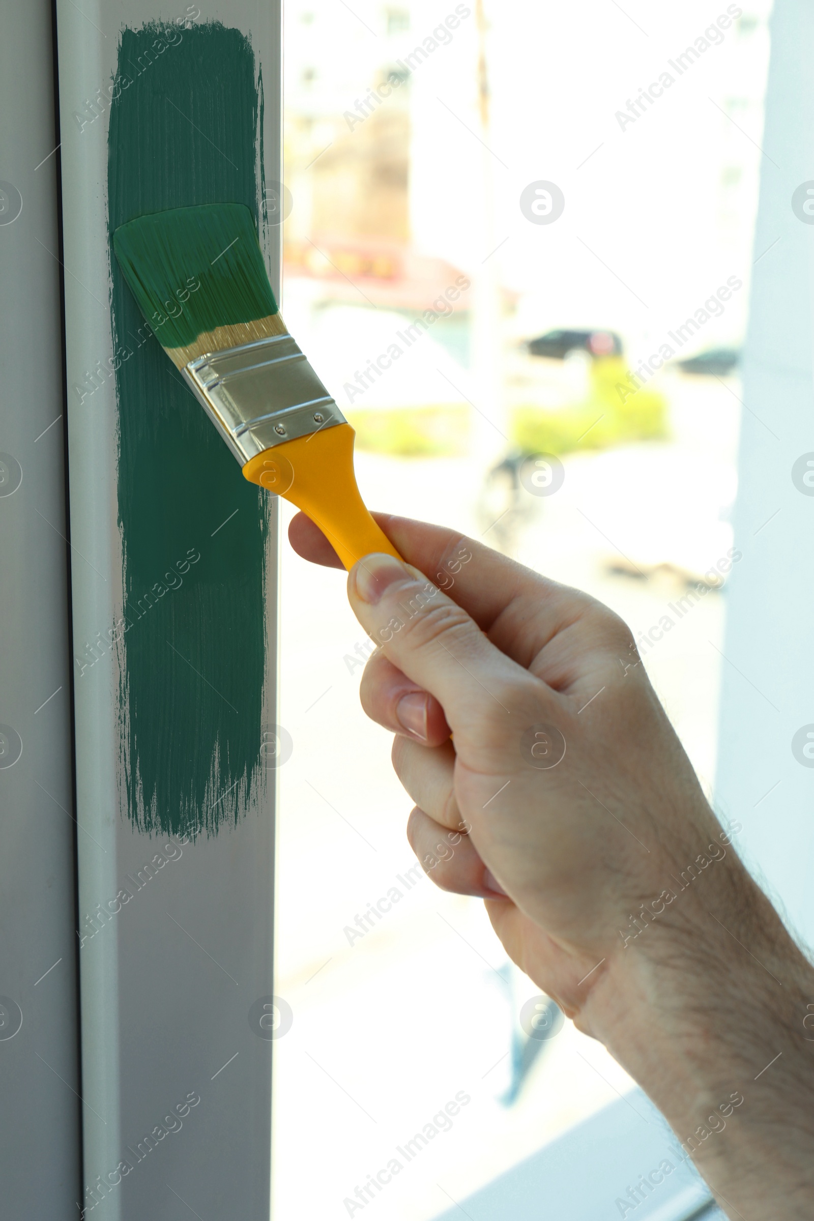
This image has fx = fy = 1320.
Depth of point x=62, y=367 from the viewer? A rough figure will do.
roughly 16 in
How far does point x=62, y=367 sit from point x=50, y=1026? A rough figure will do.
roughly 9 in
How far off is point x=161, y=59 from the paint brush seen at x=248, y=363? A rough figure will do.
roughly 4 in
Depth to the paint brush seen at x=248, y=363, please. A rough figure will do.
roughly 16 in
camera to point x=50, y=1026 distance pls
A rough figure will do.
roughly 18 in
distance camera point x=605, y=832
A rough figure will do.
roughly 17 in
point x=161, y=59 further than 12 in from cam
yes
